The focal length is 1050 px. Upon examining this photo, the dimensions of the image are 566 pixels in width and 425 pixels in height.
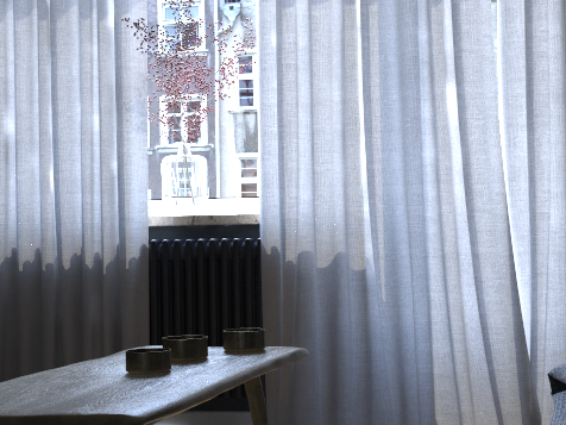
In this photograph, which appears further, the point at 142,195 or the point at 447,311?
the point at 142,195

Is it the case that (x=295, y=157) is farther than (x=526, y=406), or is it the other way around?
(x=295, y=157)

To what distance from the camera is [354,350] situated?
3.75 metres

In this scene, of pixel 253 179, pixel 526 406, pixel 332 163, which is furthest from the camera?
pixel 253 179

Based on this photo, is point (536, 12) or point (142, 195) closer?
point (536, 12)

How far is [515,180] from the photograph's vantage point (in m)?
3.67

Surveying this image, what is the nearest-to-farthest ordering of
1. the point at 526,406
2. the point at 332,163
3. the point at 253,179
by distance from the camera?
the point at 526,406, the point at 332,163, the point at 253,179

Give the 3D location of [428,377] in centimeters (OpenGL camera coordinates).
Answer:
(51, -58, -367)

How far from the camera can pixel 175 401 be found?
4.07 feet

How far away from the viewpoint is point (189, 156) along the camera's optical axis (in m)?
4.16

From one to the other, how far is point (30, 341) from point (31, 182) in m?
0.60

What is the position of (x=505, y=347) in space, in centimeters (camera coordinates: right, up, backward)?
(77, -47, -360)

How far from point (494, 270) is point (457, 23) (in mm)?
881

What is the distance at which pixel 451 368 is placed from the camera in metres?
3.67

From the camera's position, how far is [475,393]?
3671mm

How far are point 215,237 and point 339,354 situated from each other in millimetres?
700

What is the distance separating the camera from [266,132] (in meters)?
3.90

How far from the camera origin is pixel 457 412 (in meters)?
3.66

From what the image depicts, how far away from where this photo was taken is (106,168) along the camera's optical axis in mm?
4010

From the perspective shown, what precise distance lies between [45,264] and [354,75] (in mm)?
1364

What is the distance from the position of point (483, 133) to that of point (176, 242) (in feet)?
3.99

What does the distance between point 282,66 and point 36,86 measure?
38.7 inches

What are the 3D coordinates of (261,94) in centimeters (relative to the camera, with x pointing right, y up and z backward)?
(-8, 43, -391)
